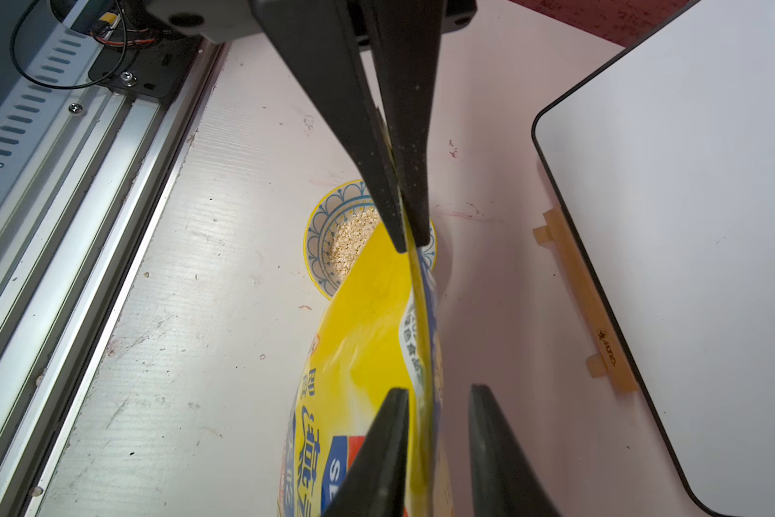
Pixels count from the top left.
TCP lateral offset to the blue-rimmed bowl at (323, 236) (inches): left 4.3
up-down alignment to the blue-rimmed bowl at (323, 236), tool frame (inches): down 2.5
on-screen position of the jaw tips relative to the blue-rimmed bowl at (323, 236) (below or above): below
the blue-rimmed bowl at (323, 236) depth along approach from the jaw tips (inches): 8.2
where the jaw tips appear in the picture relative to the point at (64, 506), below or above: above
